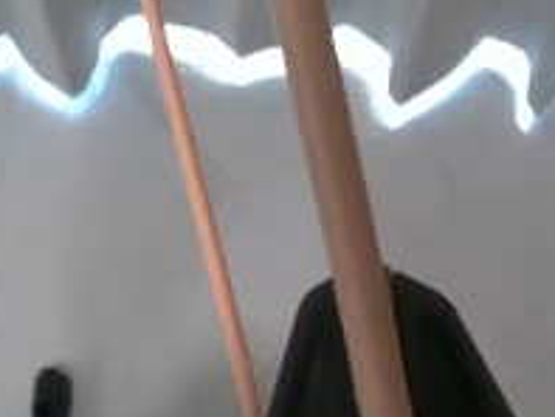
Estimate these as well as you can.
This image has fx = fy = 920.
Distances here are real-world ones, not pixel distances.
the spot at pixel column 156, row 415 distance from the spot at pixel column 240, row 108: 41 centimeters
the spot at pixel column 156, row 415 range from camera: 104 centimeters
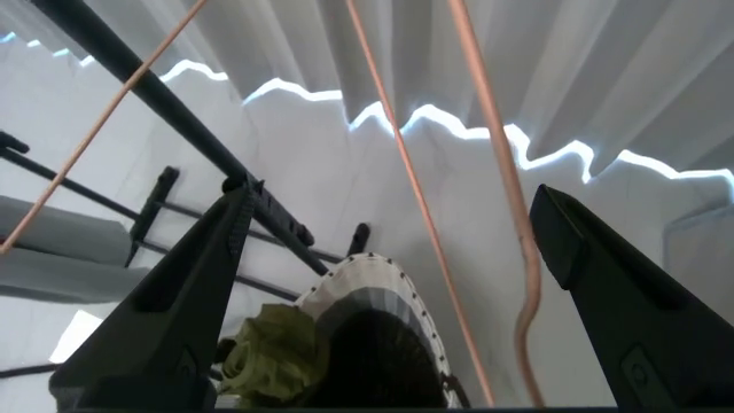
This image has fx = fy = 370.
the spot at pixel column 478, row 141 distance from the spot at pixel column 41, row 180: 157 centimeters
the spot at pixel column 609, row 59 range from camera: 79 centimeters
